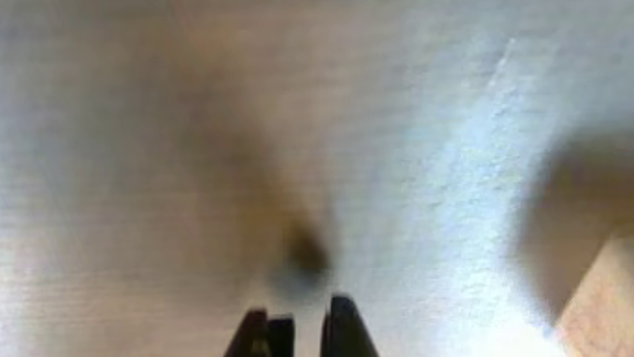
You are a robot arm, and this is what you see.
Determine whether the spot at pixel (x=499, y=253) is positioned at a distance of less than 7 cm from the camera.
No.

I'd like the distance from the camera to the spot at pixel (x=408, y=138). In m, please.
0.078

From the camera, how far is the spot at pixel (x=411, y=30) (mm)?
66

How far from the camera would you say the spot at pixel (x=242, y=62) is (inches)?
2.6

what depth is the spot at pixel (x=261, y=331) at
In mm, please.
86

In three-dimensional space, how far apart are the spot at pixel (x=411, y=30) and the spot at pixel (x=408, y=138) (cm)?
1.6

